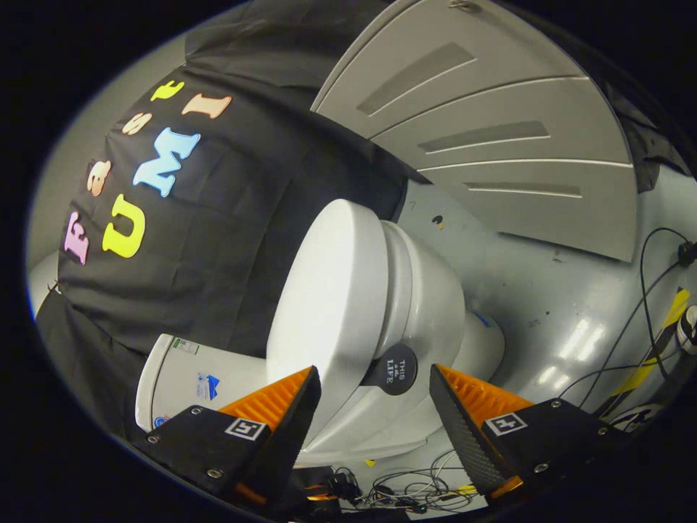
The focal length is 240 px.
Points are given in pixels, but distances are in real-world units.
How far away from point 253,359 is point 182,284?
728mm

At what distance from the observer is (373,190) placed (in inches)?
40.68

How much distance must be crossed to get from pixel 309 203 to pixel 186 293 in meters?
0.727

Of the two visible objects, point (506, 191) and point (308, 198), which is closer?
point (506, 191)

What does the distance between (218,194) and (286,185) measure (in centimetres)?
30.0

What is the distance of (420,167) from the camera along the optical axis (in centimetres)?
34.7

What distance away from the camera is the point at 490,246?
0.517m

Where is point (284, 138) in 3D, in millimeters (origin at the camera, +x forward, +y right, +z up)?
(895, -296, 620)

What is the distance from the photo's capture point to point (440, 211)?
2.408 feet

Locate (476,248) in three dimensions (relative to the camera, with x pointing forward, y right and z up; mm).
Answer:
(551, 328, 41)

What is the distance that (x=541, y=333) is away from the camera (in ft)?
1.052

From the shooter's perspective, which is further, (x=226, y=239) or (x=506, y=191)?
(x=226, y=239)

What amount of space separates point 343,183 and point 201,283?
0.804 metres

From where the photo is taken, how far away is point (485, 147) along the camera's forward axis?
0.663 feet

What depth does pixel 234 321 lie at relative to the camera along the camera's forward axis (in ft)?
3.189

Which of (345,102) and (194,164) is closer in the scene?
(345,102)

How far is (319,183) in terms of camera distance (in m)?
0.968

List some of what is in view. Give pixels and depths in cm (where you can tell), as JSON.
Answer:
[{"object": "floor", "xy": [559, 305], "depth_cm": 31.2}, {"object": "white toilet", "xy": [414, 305]}]
